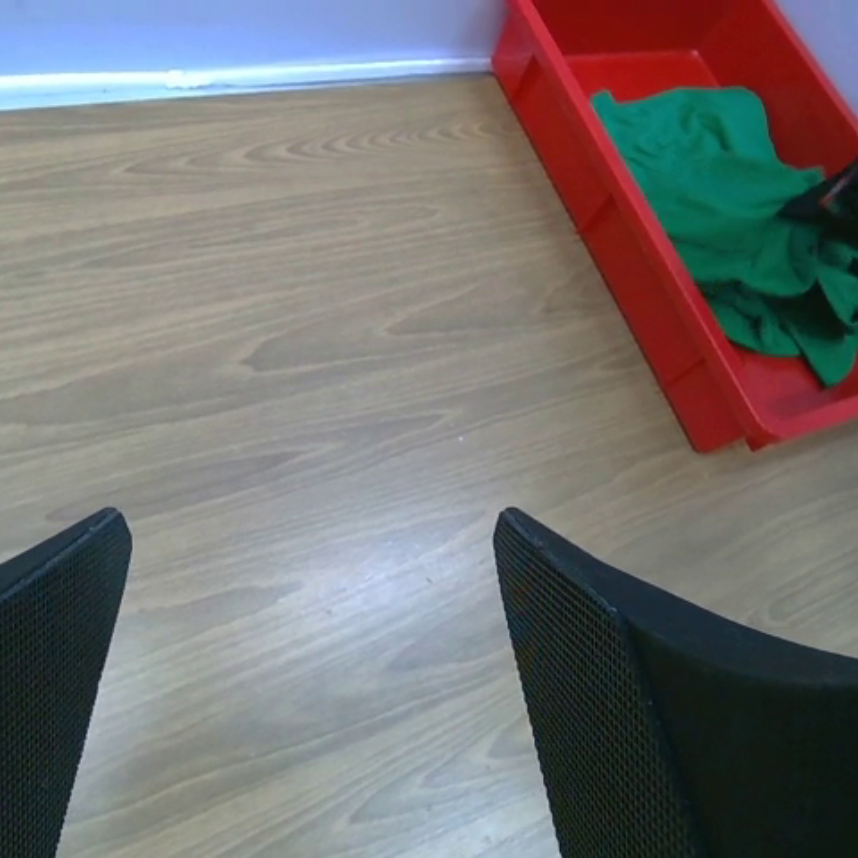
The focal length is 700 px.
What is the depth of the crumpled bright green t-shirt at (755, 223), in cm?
64.8
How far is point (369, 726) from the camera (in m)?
0.399
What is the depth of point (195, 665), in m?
0.389
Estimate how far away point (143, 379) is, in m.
0.446
